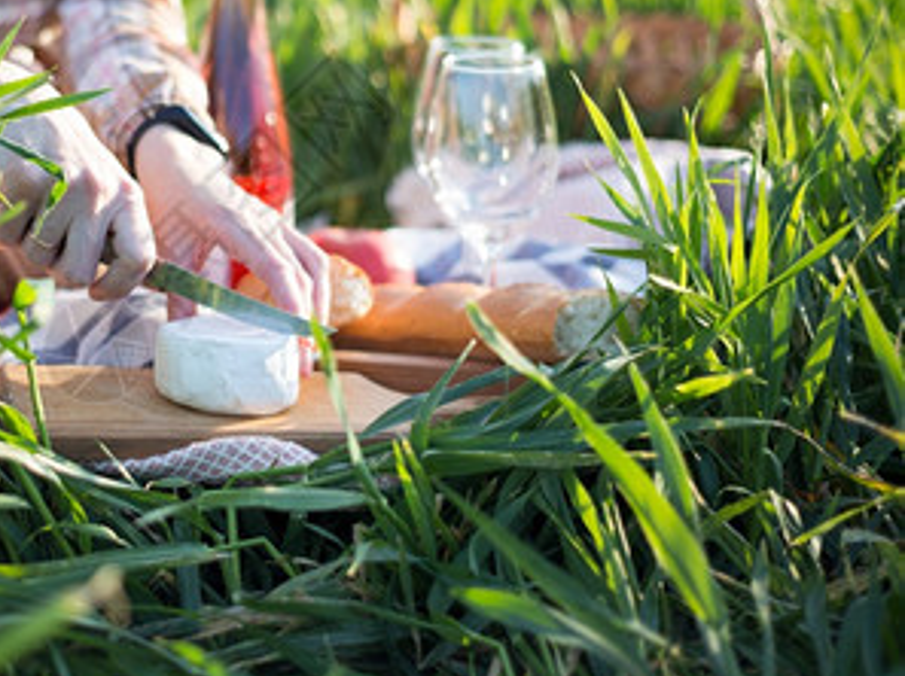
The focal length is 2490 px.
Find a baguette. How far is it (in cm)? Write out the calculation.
Pixel: (504, 309)
Opposite edges: (339, 330), (607, 318)
Size in pixels = sqrt((607 - 339)^2 + (330 - 318)^2) = 268 px
True size ≈ 19.6 cm
Depth = focal length * true size / size in pixels = 2490 * 19.6 / 268 = 182.1 cm
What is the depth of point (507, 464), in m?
1.507
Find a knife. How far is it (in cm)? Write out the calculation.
Pixel: (223, 299)
Opposite edges: (150, 272), (330, 333)
Size in pixels = sqrt((330 - 150)^2 + (333 - 272)^2) = 190 px
True size ≈ 12.5 cm
Depth = focal length * true size / size in pixels = 2490 * 12.5 / 190 = 163.8 cm
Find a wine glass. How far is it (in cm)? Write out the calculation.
Pixel: (489, 144)
Opposite edges: (489, 53), (489, 284)
Size in pixels = 284 - 53 = 231 px
True size ≈ 18.4 cm
Depth = focal length * true size / size in pixels = 2490 * 18.4 / 231 = 198.3 cm
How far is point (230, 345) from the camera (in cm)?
166.2
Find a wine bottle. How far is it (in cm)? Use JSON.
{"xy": [245, 50], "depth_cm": 212.5}
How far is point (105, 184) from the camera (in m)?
1.634
